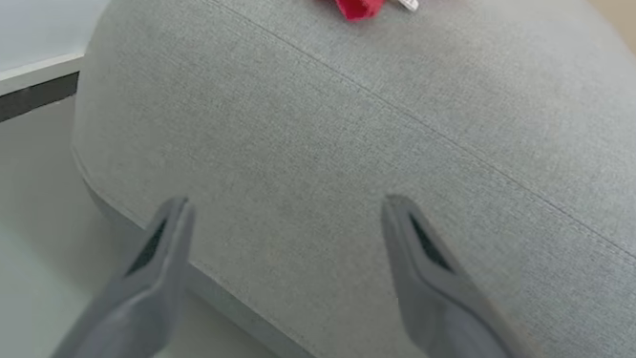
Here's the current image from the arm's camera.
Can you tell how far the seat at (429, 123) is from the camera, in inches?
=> I'd say 12.6 inches.
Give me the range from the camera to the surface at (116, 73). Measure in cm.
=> Its depth is about 36.2 centimeters.
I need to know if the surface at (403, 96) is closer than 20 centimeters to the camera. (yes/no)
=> no
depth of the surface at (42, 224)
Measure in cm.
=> Approximately 50.3 centimeters.
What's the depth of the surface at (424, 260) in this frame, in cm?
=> Depth: 9.0 centimeters.
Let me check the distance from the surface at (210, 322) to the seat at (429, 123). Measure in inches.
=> Looks like 13.0 inches.
